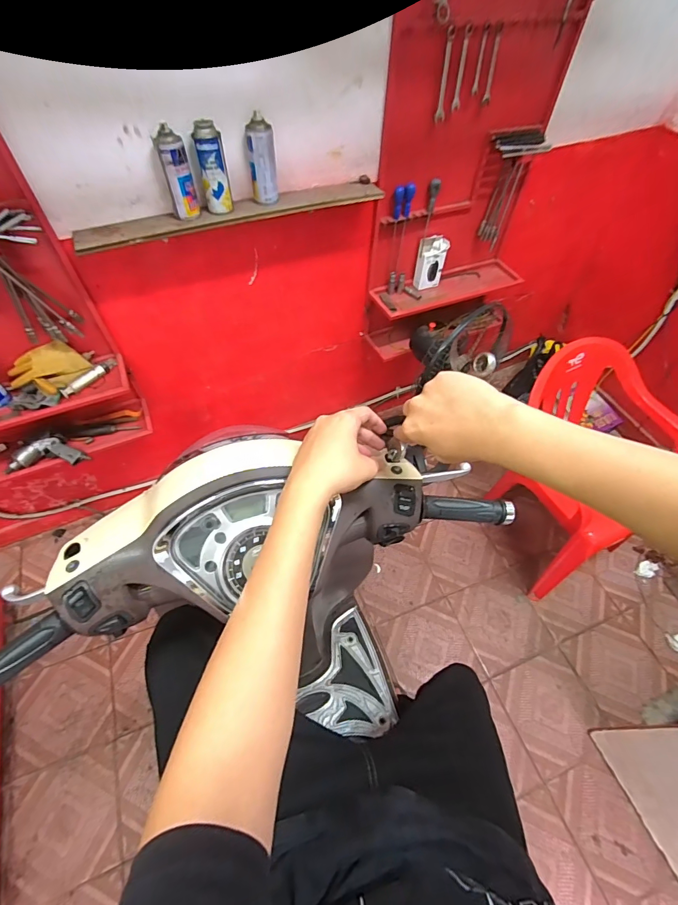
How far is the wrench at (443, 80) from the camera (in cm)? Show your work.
Opposite edges: (451, 25), (438, 122)
Actual span parallel to the image plane ≈ 25.1 cm
Apparent span = sqrt((451 - 438)^2 + (122 - 25)^2) = 98 px
Focal length ≈ 400 px
Distance = focal length * actual span / apparent span = 400 * 25.1 / 98 = 102.4 cm
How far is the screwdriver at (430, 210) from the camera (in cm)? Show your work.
Opposite edges: (438, 178), (424, 236)
Actual span parallel to the image plane ≈ 19.3 cm
Apparent span = sqrt((438 - 424)^2 + (236 - 178)^2) = 60 px
Distance = focal length * actual span / apparent span = 400 * 19.3 / 60 = 128.7 cm
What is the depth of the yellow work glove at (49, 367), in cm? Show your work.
Opposite edges: (9, 389), (72, 347)
Actual span parallel to the image plane ≈ 20.8 cm
Apparent span = sqrt((72 - 9)^2 + (389 - 347)^2) = 76 px
Distance = focal length * actual span / apparent span = 400 * 20.8 / 76 = 109.5 cm
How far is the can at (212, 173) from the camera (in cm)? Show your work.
Opposite edges: (202, 119), (222, 214)
Actual span parallel to the image plane ≈ 23.1 cm
Apparent span = sqrt((222 - 202)^2 + (214 - 119)^2) = 97 px
Distance = focal length * actual span / apparent span = 400 * 23.1 / 97 = 95.3 cm
